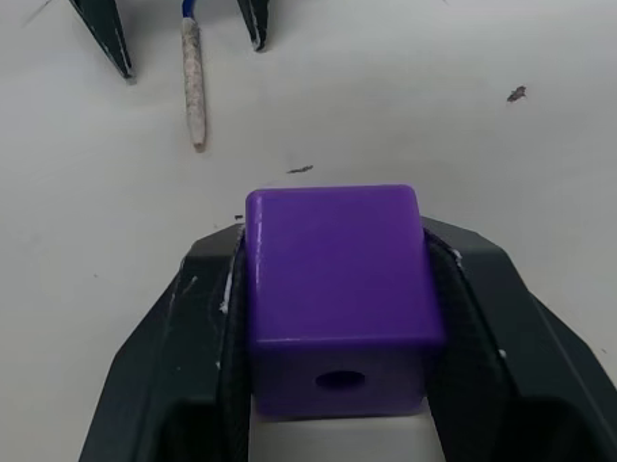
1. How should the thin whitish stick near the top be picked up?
Pinch it gently around the middle, since it is thin and might bend or break.
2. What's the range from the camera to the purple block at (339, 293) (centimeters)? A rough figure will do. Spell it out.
Eight centimetres
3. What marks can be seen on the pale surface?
It has a few small dark specks and smudges scattered across it.
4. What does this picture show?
A dark two-fingered gripper holds a glossy purple block over a pale, marked surface, with a thin whitish stick and two dark pointed tips near the top.
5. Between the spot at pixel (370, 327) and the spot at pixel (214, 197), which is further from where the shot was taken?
The spot at pixel (214, 197)
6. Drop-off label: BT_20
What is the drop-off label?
BT_20
